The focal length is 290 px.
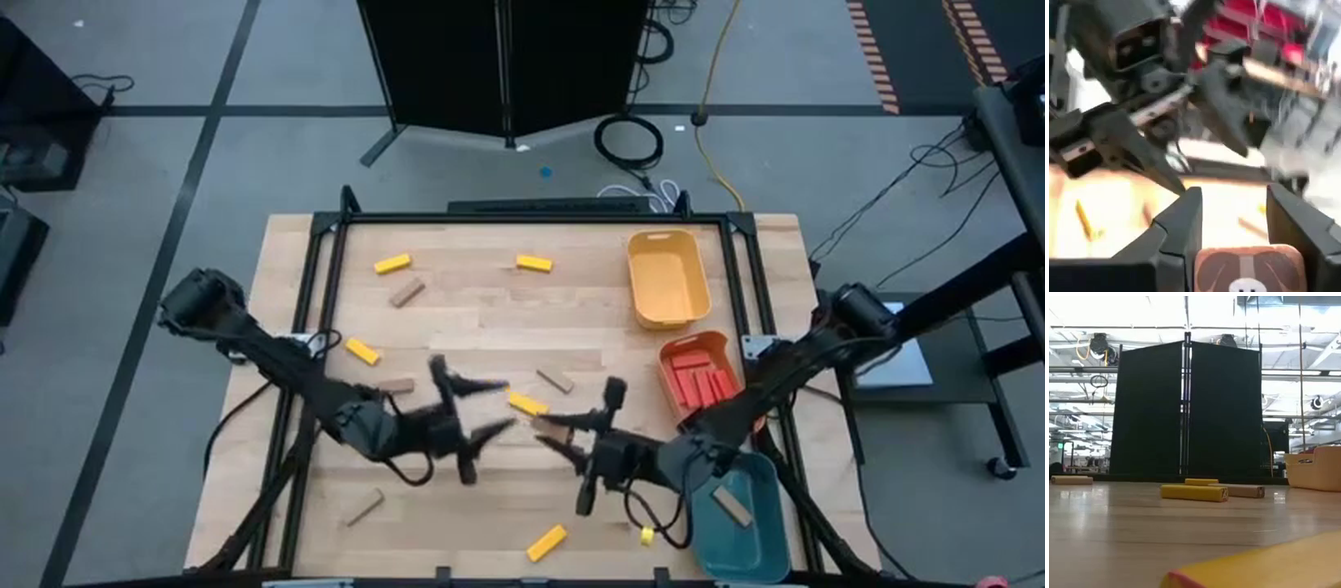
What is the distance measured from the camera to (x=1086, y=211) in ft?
1.581

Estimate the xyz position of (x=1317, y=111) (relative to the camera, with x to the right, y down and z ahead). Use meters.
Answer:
(1.626, -0.461, 3.824)

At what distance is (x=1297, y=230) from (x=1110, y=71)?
190mm

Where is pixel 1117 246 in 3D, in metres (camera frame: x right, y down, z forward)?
(-0.116, 0.150, 0.441)

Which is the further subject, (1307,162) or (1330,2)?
(1330,2)

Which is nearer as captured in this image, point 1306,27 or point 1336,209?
point 1336,209

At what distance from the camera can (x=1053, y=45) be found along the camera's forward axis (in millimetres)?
2347

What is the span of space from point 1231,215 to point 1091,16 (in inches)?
18.92

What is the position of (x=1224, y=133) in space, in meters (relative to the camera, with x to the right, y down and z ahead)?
(0.022, -0.010, 0.221)

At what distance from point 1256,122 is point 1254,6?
2.096 meters

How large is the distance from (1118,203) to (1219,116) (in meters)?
0.366

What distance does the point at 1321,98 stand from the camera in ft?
12.246

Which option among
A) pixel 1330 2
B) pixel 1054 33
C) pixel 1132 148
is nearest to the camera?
pixel 1132 148

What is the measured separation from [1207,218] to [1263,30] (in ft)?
12.714

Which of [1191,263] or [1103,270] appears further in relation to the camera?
[1191,263]

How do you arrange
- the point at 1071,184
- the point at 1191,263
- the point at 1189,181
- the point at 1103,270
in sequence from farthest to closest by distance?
the point at 1189,181
the point at 1071,184
the point at 1191,263
the point at 1103,270

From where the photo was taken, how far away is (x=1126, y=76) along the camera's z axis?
22.7 cm

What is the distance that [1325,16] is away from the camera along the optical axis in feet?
12.432

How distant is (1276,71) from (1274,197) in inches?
159.97

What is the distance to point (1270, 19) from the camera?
3897 millimetres

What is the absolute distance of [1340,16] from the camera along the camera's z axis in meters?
3.771

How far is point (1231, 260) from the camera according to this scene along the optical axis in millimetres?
64

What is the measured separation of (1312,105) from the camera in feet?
12.645
